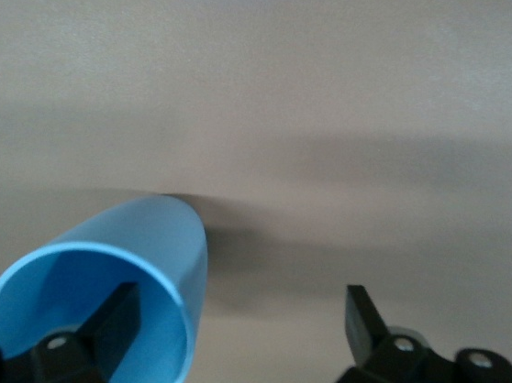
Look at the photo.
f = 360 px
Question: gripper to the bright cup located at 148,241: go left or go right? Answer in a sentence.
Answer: Horizontally, the bright cup located at 148,241 is offset from the gripper to the left.

